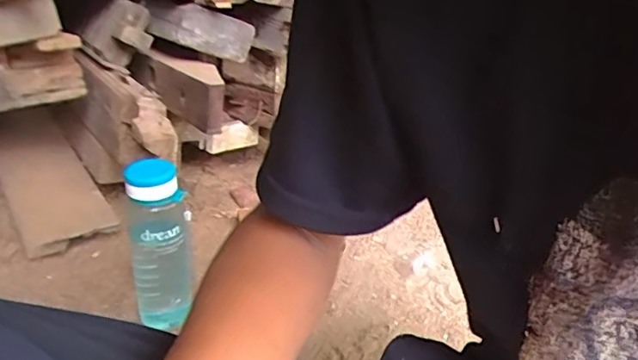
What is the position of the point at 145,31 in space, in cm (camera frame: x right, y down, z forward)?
(-27.8, -23.8, 87.0)

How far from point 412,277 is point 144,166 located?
19.80 inches

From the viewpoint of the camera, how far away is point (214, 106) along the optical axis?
0.78 m

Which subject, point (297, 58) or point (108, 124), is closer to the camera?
point (297, 58)

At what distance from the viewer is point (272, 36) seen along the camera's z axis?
39.70 inches

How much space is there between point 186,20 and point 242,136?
371mm

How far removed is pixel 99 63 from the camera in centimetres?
85.0

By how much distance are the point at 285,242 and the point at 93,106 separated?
2.238 feet

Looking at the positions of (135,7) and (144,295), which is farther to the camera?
(135,7)

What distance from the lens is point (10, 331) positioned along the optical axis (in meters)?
0.27

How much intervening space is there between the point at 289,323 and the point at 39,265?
70.1 cm

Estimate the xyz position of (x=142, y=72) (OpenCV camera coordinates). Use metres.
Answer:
(-0.289, -0.175, 0.888)

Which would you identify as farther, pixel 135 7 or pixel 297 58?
pixel 135 7

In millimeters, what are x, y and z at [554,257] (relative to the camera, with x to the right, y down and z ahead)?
(90, 30, 208)

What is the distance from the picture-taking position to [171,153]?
30.93 inches

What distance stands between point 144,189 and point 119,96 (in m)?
0.21

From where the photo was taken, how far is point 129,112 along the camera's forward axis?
0.82 meters

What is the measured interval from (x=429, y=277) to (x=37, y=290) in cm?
63.5

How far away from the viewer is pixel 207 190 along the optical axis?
1.15m

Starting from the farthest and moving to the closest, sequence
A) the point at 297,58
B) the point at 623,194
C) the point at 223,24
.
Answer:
the point at 223,24
the point at 297,58
the point at 623,194

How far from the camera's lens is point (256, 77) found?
108.5 cm

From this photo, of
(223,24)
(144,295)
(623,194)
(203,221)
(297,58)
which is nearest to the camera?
(623,194)

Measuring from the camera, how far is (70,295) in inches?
32.99
